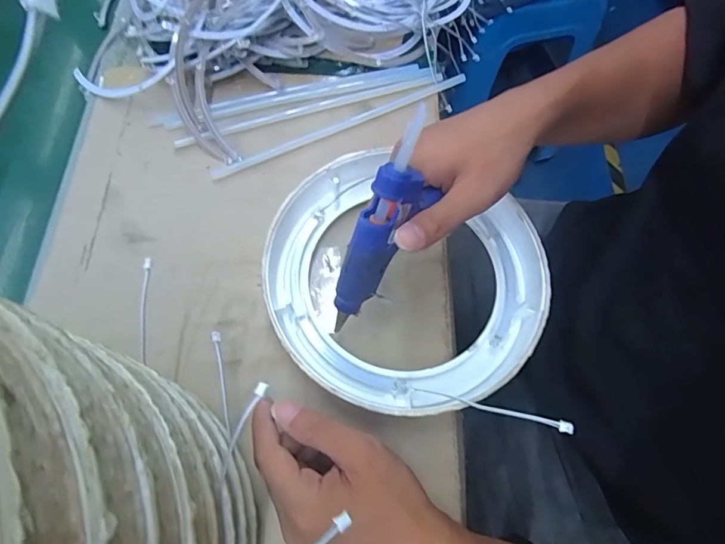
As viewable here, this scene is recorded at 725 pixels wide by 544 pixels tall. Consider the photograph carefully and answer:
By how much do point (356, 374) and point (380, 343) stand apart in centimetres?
3.3

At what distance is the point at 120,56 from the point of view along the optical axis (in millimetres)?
467

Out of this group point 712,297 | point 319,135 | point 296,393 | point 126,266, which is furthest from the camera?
point 319,135

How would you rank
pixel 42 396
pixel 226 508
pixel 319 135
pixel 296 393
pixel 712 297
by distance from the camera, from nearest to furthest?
1. pixel 42 396
2. pixel 226 508
3. pixel 712 297
4. pixel 296 393
5. pixel 319 135

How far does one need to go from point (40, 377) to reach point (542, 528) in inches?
18.22

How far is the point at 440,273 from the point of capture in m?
0.38

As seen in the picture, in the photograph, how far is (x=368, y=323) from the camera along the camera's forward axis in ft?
1.20

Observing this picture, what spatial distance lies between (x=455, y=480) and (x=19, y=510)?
0.956 feet

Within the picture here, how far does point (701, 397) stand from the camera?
11.69 inches

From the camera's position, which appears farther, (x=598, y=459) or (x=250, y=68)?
(x=250, y=68)

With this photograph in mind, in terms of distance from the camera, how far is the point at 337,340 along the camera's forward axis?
0.35 meters

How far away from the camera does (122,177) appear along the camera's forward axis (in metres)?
0.41

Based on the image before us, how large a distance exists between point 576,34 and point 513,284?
887mm

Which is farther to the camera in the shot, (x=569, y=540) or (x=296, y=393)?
(x=569, y=540)

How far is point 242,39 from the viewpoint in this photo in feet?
1.37

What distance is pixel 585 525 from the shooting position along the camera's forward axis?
43.6cm

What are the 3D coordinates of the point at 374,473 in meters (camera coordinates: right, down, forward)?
(0.007, 0.117, 0.265)

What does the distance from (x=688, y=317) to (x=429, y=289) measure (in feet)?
0.59

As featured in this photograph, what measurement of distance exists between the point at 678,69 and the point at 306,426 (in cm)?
37.9

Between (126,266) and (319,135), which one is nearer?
(126,266)

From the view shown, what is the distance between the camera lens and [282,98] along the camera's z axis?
17.49 inches

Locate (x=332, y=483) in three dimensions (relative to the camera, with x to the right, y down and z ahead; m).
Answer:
(-0.017, 0.121, 0.263)

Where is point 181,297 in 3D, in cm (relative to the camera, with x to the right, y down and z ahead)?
(-14.5, 2.0, 36.7)
